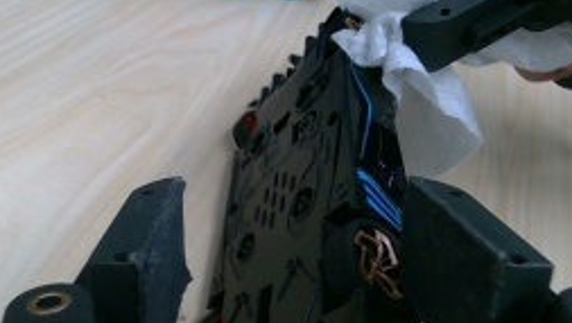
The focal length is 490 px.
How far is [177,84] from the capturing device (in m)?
0.228

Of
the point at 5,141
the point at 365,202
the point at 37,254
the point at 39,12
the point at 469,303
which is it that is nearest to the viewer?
the point at 469,303

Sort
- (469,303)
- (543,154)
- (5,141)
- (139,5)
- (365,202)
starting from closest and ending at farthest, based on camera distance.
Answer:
(469,303), (365,202), (5,141), (139,5), (543,154)

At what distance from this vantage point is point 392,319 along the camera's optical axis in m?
0.089

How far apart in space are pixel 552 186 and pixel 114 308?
27.2cm

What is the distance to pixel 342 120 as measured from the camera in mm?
130

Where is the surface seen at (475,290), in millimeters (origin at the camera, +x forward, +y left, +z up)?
(71, -27, -18)

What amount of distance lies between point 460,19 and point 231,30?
0.503 feet

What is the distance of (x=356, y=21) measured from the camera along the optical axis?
0.529 ft

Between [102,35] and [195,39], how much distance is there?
0.155 feet

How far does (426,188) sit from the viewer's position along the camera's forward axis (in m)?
0.087

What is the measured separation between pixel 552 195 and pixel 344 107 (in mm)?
188

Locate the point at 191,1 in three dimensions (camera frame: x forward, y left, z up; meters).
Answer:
(0.282, 0.055, 0.092)

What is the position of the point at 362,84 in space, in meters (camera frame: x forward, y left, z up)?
(0.146, -0.022, 0.022)

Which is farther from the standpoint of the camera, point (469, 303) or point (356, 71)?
point (356, 71)

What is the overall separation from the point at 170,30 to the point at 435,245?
0.690 ft

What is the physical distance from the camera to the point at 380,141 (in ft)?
0.401

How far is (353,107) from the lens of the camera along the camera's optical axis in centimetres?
13.3

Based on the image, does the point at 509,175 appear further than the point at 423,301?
Yes

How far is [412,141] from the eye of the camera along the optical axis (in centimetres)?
17.7

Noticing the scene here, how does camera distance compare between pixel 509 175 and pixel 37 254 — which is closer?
pixel 37 254

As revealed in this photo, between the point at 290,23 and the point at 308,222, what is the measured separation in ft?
0.690

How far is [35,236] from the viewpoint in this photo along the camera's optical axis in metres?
0.152
